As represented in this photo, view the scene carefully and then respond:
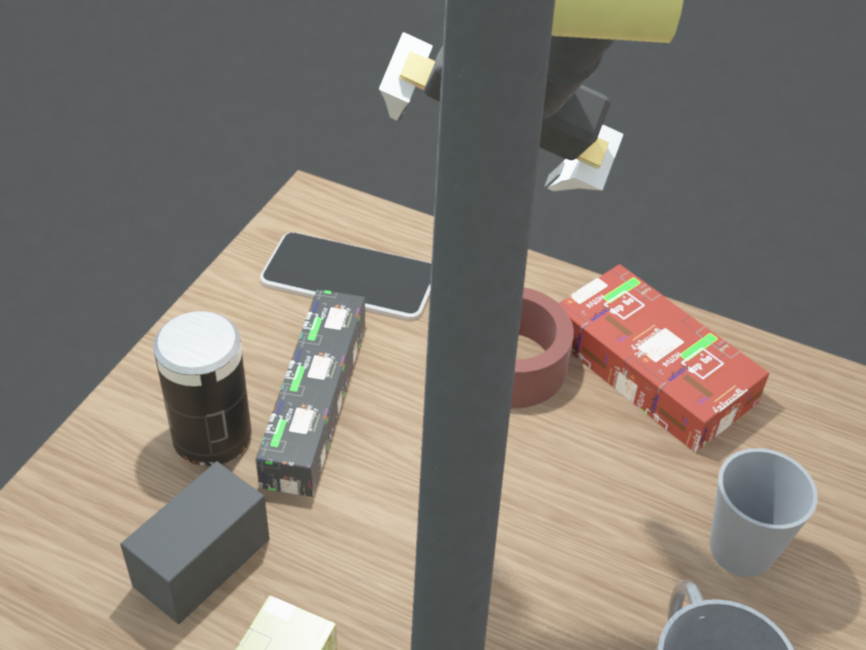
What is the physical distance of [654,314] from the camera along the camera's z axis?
102.1cm

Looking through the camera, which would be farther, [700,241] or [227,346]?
[700,241]

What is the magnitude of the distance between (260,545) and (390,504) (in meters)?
0.109

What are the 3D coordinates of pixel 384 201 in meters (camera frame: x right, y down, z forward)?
(-0.051, -0.129, 1.181)

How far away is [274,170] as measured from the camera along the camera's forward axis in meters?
2.616

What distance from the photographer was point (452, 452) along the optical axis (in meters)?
0.540

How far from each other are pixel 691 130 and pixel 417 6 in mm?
864

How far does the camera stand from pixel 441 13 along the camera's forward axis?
3.119 m

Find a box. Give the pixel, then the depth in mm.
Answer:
[311, 394], 943 mm

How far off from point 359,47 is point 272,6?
1.025 feet

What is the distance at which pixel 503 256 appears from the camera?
480 mm

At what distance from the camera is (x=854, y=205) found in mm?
2608

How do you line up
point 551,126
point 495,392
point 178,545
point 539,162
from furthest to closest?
point 539,162 → point 178,545 → point 551,126 → point 495,392

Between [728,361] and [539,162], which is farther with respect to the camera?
[539,162]

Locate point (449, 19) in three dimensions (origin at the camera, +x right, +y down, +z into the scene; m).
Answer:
(0.006, -0.116, 0.434)

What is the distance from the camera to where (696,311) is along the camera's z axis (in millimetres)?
1084

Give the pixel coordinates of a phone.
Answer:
(349,274)

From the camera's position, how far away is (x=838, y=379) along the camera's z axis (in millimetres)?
1031

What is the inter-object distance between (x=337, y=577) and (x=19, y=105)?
7.291 feet
